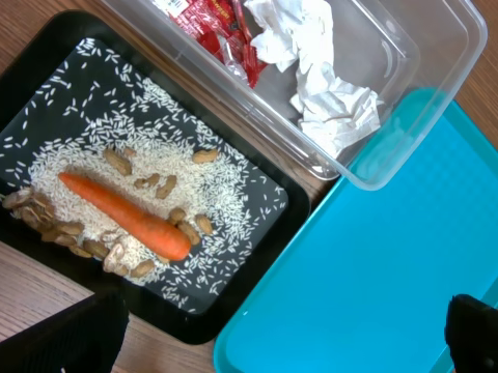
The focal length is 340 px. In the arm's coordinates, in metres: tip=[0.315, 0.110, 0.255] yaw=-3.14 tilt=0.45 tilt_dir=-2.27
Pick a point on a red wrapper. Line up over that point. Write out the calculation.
Red wrapper: at (214, 25)
Where the gripper would land: (210, 190)
Error right in the image ≈ 0.003 m
Error up in the image ≈ 0.154 m
Image right, in the arm's axes = (cos(yaw), sin(yaw)) = (cos(-3.14), sin(-3.14)) = (-1.000, -0.002)
Image up, in the arm's axes = (-sin(yaw), cos(yaw)) = (0.002, -1.000)
Move = error right × image right + error up × image up = 0.003 × (-1.000, -0.002) + 0.154 × (0.002, -1.000) = (-0.003, -0.154) m
Target = tip + move = (0.315, 0.110) + (-0.003, -0.154) = (0.312, -0.044) m
Length of the move = √((-0.003)² + (-0.154)²) = 0.154 m
Lined up to begin with (within 0.02 m)? 0.154 ≥ 0.02, so no
